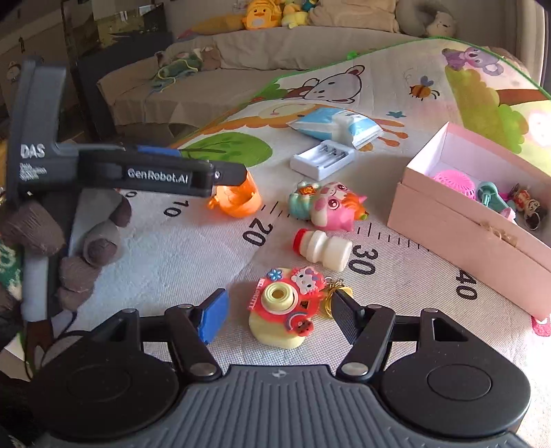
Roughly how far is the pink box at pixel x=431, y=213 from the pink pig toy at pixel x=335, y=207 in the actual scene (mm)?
84 mm.
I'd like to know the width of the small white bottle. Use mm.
23 mm.
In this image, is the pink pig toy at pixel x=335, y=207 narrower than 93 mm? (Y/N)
Y.
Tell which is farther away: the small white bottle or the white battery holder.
The white battery holder.
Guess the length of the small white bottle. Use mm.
47 mm.
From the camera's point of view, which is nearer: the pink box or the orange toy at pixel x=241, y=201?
The pink box.
